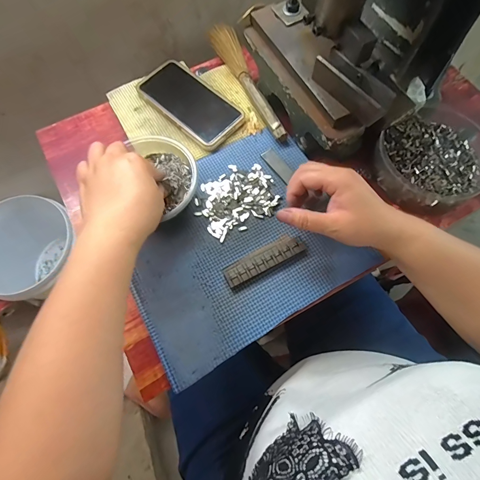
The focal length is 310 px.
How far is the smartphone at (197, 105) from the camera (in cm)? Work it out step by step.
Edges: (152, 71), (230, 136)
True span across the line of sight ≈ 14.2 cm
Span in pixels = √((230 - 152)² + (136 - 71)²) = 102 px
Distance = focal length · true span / span in pixels = 310 · 14.2 / 102 = 43.2 cm
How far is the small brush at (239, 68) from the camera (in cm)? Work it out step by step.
Edges: (218, 25), (277, 140)
True span across the line of sight ≈ 18.7 cm
Span in pixels = √((277 - 218)² + (140 - 25)²) = 129 px
Distance = focal length · true span / span in pixels = 310 · 18.7 / 129 = 44.9 cm
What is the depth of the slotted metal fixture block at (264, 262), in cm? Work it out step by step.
Edges: (226, 280), (301, 240)
True span across the line of sight ≈ 9.9 cm
Span in pixels = √((301 - 226)² + (280 - 240)²) = 85 px
Distance = focal length · true span / span in pixels = 310 · 9.9 / 85 = 36.1 cm
